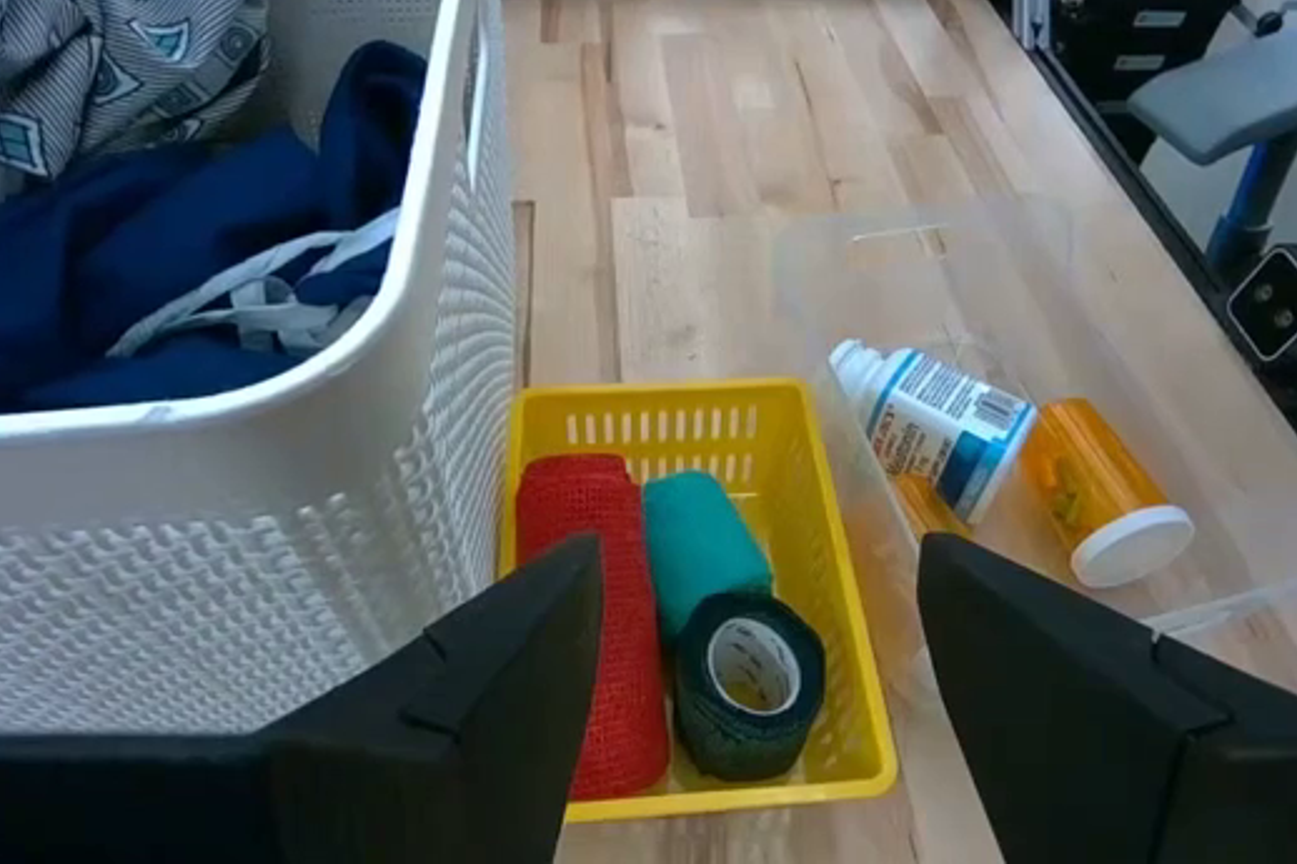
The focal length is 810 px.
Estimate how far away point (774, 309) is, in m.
0.445
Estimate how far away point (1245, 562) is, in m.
0.358
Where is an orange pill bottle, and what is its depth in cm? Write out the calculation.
Pixel: (1097, 487)
Opposite edges: (1052, 531), (1135, 459)
Size in pixels = √((1135 - 1052)² + (531 - 459)²) = 110 px
Physical size ≈ 4.6 cm
Depth = focal length × physical size / size in pixels = 810 × 4.6 / 110 = 33.9 cm
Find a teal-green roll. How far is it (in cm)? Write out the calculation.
Pixel: (699, 544)
Opposite edges: (652, 562), (756, 545)
Size in pixels = √((756 - 652)² + (562 - 545)²) = 105 px
Physical size ≈ 3.8 cm
Depth = focal length × physical size / size in pixels = 810 × 3.8 / 105 = 29.3 cm
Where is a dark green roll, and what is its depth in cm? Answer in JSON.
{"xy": [747, 677], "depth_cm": 26.4}
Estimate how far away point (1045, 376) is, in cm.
42.3
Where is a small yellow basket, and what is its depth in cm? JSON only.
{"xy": [664, 414], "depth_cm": 32.9}
